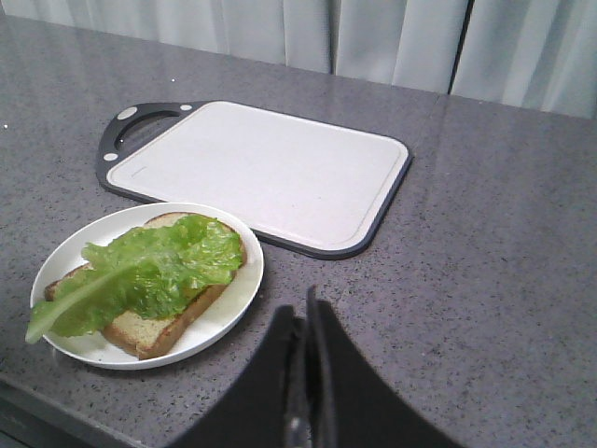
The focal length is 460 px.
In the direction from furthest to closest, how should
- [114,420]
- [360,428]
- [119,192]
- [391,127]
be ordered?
[391,127] → [119,192] → [114,420] → [360,428]

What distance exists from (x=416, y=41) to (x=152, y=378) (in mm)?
600

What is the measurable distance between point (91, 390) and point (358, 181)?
330mm

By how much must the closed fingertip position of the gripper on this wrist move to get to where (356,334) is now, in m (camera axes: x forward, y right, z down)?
(0.244, 0.045, 0.063)

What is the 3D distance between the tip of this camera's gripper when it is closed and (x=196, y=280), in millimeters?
226

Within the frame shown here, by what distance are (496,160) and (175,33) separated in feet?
2.04

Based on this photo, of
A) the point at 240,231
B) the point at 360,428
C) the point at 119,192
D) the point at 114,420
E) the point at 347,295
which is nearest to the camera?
the point at 360,428

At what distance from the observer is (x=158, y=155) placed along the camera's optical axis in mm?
559

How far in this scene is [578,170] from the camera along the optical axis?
55.5 cm

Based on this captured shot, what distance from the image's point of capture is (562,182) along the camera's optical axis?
0.54m

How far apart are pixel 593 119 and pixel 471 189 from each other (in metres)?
0.29

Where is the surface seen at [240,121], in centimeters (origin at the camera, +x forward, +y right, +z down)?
(63.0, -7.6, -12.5)

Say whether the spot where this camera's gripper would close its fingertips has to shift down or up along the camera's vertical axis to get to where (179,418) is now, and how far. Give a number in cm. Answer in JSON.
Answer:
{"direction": "down", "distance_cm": 10.3}

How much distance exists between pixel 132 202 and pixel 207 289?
0.596ft

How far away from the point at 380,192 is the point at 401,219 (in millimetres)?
43

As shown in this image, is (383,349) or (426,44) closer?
(383,349)

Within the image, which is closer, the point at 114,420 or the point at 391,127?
the point at 114,420

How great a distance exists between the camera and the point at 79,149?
578mm

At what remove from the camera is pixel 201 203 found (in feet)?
1.58

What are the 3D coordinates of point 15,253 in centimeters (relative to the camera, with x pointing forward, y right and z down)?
(42.7, -25.8, 3.7)

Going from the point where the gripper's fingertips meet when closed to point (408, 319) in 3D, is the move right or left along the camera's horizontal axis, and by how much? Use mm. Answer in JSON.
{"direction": "right", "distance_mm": 88}

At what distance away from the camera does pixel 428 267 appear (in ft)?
1.38

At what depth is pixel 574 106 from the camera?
66.5 centimetres

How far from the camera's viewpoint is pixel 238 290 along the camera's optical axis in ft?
1.26

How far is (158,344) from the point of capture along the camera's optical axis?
326 mm

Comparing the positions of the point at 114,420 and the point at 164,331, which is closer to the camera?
the point at 114,420

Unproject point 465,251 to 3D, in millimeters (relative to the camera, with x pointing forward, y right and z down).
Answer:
(439, 161, 36)
